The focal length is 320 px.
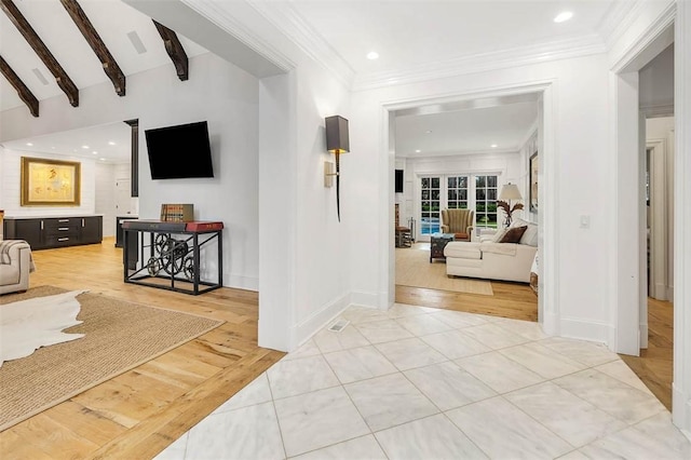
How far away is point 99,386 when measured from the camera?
1984mm

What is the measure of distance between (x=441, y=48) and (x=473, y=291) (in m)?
2.96

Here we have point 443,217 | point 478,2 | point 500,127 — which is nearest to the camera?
point 478,2

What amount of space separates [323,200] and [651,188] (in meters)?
3.92

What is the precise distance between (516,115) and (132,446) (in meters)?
6.44

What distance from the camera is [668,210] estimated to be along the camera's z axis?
3617mm

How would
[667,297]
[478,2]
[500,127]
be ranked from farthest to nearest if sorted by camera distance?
[500,127] → [667,297] → [478,2]

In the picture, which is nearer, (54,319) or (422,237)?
(54,319)

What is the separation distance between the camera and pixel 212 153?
4.39 meters

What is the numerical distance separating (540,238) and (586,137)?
926mm

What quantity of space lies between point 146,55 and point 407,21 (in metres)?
4.20

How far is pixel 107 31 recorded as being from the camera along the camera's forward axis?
464cm

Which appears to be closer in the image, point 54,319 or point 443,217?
point 54,319

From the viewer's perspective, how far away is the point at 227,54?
2127mm

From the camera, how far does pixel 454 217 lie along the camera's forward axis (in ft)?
27.7

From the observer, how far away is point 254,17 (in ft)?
6.68

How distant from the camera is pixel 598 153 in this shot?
2.59m

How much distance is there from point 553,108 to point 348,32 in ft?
6.10

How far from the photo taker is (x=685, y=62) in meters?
1.54

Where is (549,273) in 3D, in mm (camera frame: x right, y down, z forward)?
(1783, 383, 2775)

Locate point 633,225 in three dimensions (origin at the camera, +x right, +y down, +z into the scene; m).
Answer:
(2.16, -0.04, 2.37)

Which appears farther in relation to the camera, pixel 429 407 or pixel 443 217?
pixel 443 217

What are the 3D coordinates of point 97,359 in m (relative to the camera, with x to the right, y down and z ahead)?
(-1.81, 0.94, 2.31)
